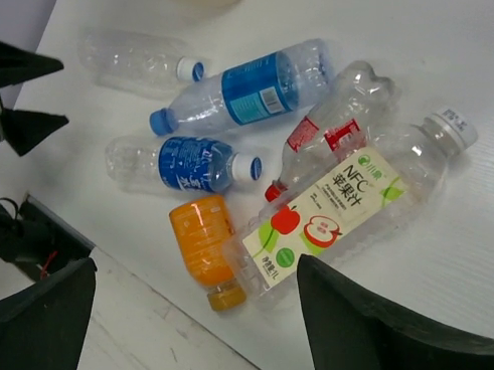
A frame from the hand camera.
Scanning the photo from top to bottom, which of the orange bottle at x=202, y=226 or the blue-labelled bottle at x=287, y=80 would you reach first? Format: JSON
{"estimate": "the blue-labelled bottle"}
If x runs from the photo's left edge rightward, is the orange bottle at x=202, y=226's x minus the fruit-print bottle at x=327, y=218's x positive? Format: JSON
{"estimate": "no"}
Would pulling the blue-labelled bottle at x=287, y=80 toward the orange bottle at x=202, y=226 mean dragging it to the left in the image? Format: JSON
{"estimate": "yes"}
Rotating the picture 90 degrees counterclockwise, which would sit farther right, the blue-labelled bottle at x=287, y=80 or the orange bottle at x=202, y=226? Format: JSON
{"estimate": "the orange bottle"}
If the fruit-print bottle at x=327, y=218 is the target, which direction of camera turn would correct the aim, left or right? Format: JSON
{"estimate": "right"}
